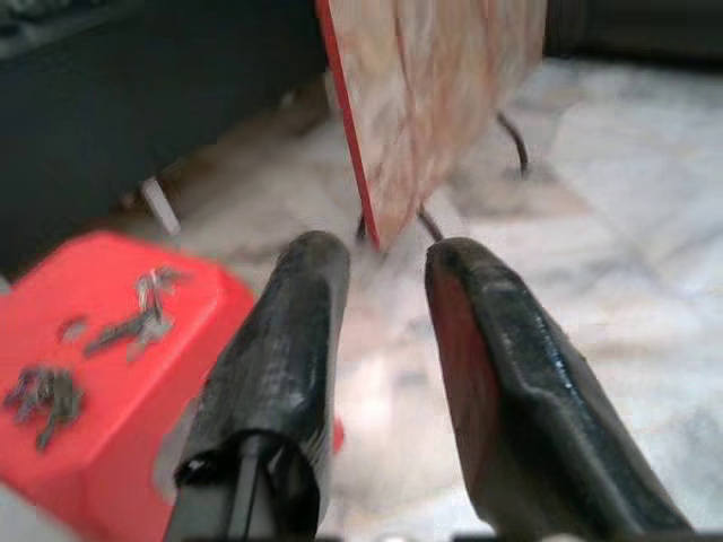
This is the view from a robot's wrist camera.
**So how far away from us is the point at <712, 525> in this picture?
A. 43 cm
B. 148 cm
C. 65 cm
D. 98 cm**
C

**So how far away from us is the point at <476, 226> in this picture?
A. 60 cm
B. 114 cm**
B

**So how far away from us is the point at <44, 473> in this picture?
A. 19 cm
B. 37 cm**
B

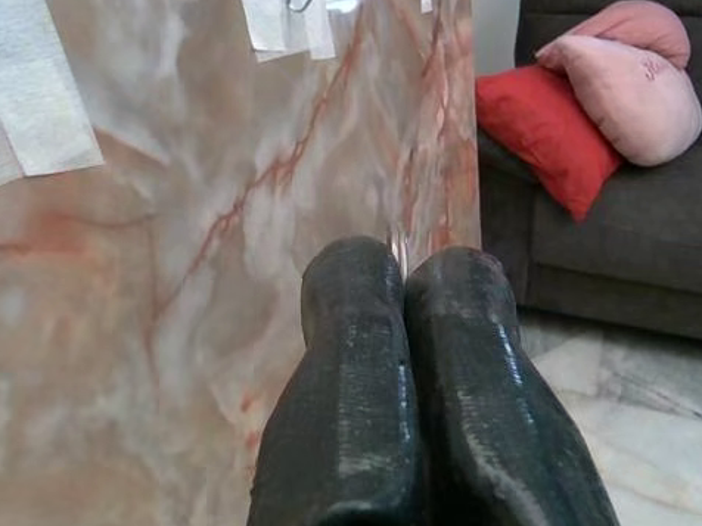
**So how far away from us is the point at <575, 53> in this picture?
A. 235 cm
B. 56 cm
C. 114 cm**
C

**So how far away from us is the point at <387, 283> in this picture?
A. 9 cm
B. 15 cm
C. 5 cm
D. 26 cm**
A

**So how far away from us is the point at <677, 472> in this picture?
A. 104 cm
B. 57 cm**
A

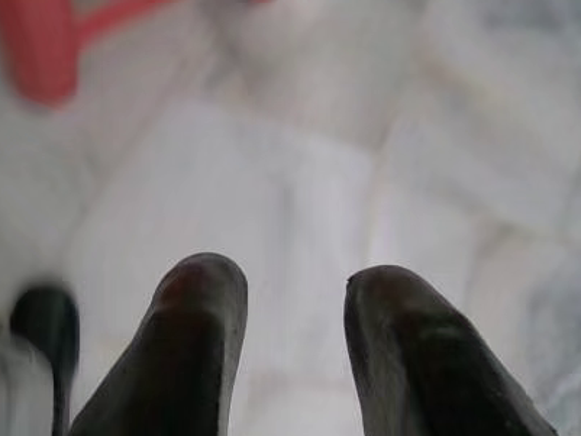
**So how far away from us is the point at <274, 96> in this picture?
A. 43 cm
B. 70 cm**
B

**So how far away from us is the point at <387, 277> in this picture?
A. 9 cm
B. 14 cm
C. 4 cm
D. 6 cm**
A

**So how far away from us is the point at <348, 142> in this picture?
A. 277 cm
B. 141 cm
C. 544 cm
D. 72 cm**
D

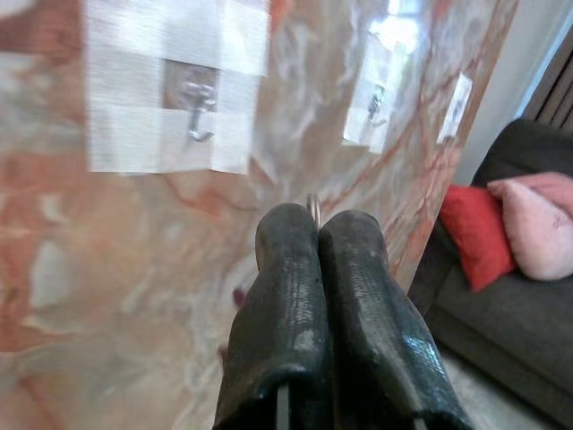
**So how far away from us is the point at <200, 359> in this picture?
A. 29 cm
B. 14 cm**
A

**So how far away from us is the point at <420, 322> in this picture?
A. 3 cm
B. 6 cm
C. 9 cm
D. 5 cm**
B

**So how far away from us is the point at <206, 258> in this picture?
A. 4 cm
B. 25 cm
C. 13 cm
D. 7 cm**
B

